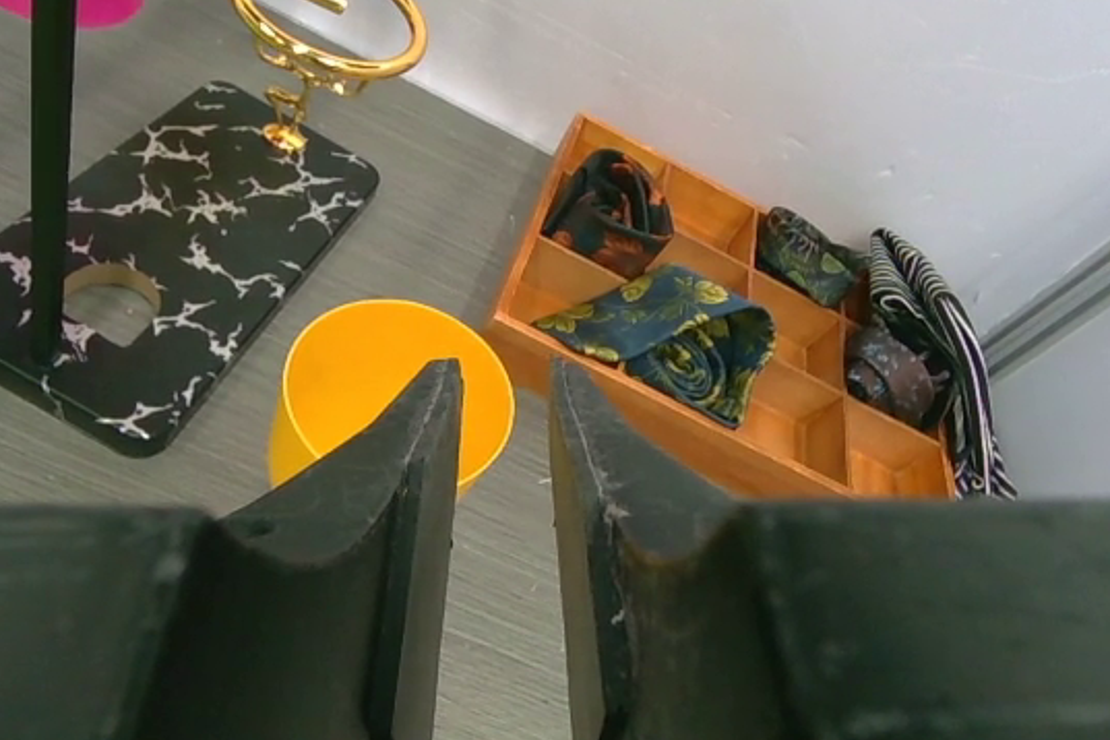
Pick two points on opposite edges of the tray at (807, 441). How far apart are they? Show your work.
Actual size ≈ 33.8 cm
Opposite edges: (524, 235), (942, 444)
Size in the image = sqrt((942 - 524)^2 + (444 - 235)^2) = 467 px
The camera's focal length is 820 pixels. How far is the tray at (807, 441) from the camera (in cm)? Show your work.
Distance from the camera = focal length * actual size / size in the image = 820 * 33.8 / 467 = 59.3 cm
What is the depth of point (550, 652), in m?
0.422
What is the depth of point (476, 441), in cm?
31.0
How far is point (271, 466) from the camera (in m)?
0.300
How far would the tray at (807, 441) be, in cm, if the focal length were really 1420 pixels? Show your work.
Distance from the camera = focal length * actual size / size in the image = 1420 * 33.8 / 467 = 102.8 cm
